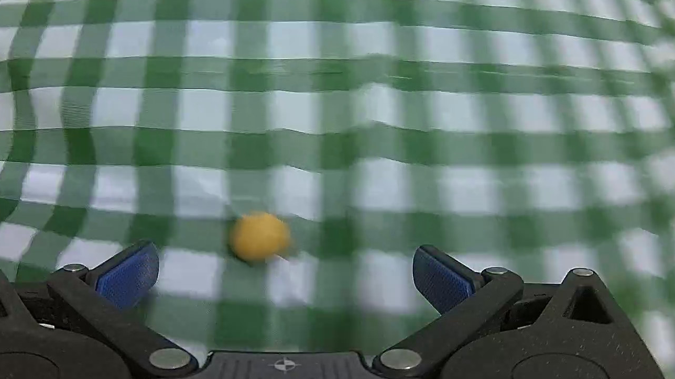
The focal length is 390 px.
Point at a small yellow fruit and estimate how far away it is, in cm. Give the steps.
Pixel: (259, 236)
Opposite edges: (230, 239), (289, 233)
Span in pixels = sqrt((289 - 230)^2 + (239 - 233)^2) = 59 px
Actual span ≈ 3.4 cm
Distance from the camera = focal length * actual span / span in pixels = 390 * 3.4 / 59 = 22.5 cm
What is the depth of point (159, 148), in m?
0.25
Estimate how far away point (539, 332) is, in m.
0.06
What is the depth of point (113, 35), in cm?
27.6
